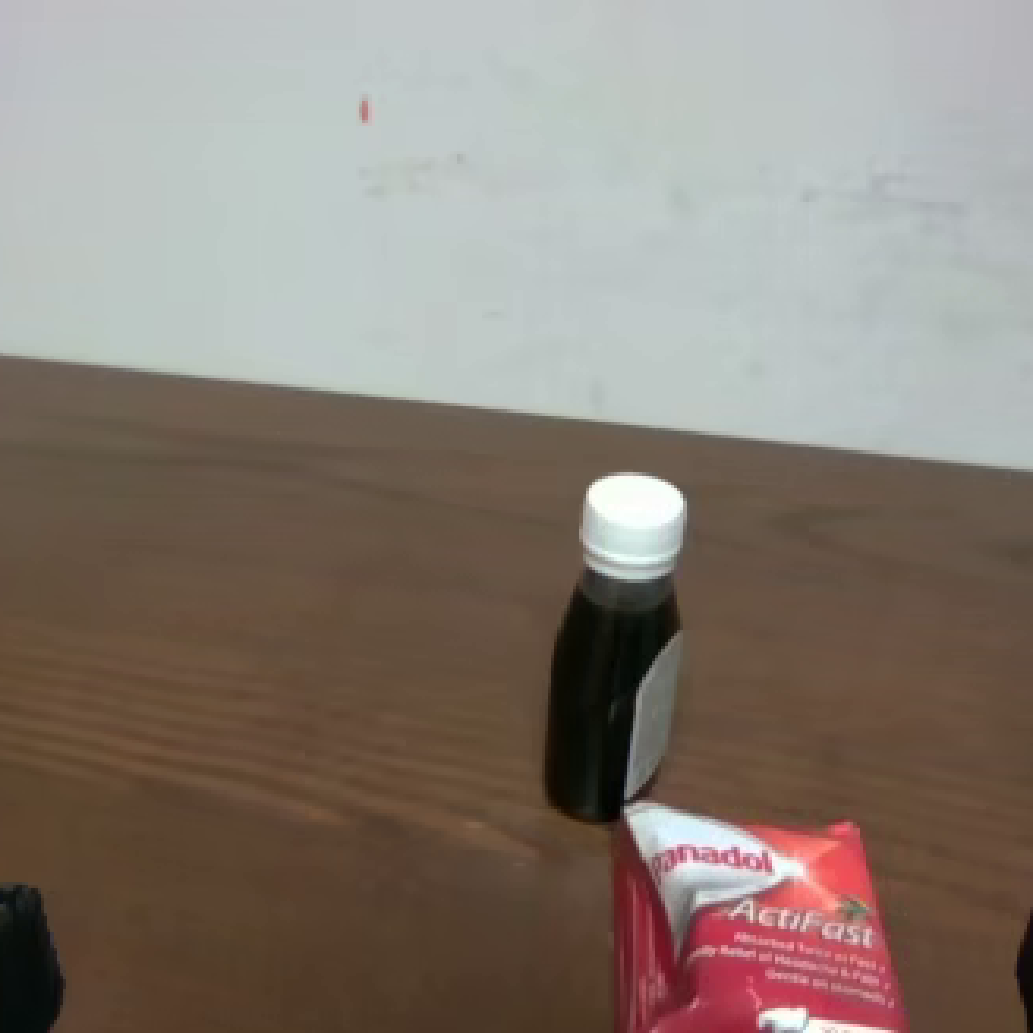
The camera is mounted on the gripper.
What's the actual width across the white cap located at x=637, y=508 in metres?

~0.028 m

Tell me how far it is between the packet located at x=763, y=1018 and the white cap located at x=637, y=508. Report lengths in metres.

~0.137 m

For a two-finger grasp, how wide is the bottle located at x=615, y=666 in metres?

~0.037 m

